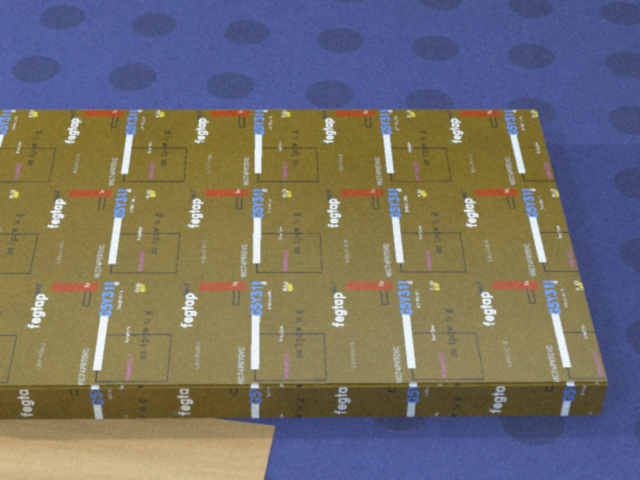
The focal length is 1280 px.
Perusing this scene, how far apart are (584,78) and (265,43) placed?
0.518 feet

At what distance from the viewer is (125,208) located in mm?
517

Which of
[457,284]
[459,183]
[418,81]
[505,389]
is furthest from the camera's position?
[418,81]

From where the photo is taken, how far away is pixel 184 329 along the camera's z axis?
46.7 cm

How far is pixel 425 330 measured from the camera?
1.539ft

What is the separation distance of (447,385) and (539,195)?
0.114m

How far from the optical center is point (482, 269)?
0.494m

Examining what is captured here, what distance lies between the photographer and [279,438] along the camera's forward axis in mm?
452

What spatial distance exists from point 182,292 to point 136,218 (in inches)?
1.87

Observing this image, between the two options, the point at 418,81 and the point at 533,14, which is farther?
the point at 533,14

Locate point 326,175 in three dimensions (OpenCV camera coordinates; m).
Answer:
(0.003, -0.027, 0.536)

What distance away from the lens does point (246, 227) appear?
1.673 ft

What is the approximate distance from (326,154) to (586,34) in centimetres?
18.4

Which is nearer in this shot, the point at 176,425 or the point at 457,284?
the point at 176,425

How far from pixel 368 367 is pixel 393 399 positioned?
0.014 meters

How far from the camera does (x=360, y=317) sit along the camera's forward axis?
1.553 feet

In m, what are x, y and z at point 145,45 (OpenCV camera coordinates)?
(-0.087, -0.097, 0.638)

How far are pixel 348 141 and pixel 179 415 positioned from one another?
156mm

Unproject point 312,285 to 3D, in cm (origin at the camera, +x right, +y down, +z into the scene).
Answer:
(-0.3, 1.7, 48.6)

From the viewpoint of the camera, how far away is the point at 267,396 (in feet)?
1.479

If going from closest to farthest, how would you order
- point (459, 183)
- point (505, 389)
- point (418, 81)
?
point (505, 389)
point (459, 183)
point (418, 81)

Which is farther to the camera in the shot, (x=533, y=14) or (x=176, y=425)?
(x=533, y=14)

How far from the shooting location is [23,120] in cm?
56.1
